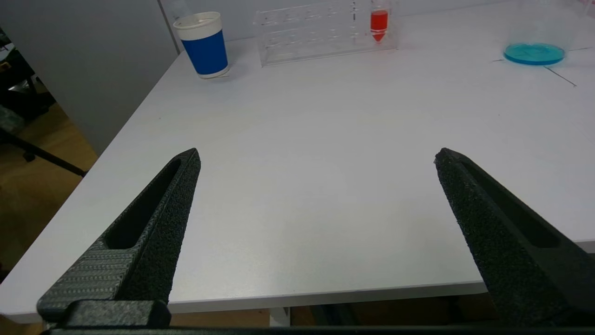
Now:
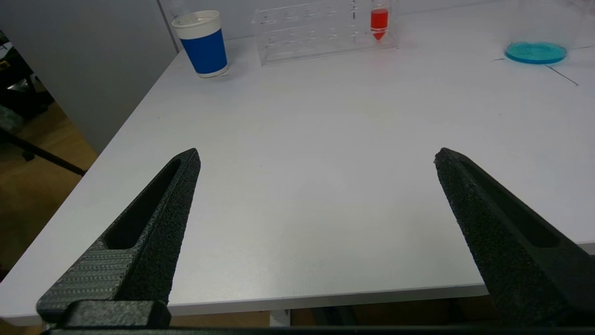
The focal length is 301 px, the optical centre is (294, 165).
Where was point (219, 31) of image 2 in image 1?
[220, 33]
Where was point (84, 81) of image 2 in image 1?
[86, 82]
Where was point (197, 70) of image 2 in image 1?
[198, 71]
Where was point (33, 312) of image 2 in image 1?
[34, 311]
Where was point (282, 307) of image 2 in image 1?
[282, 304]
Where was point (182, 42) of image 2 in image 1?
[183, 43]
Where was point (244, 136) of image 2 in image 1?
[245, 136]
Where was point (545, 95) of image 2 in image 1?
[544, 96]
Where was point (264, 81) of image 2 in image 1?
[264, 82]
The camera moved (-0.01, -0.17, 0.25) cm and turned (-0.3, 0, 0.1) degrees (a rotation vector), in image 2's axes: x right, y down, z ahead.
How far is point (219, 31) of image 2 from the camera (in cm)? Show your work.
In image 1: (220, 33)
Lens distortion: small
Without the rotation = (220, 33) rotated by (0.3, 0, -0.1) degrees = (220, 31)
Disparity in x = 220 - 219 = 1 px, too small to triangulate
Estimated depth: about 49.8 cm
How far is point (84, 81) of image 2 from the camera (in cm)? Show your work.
In image 1: (86, 82)
Lens distortion: small
Without the rotation = (86, 82) rotated by (0.3, 0, -0.1) degrees = (86, 81)
Disparity in x = 86 - 84 = 2 px, too small to triangulate
Estimated depth: about 81.6 cm
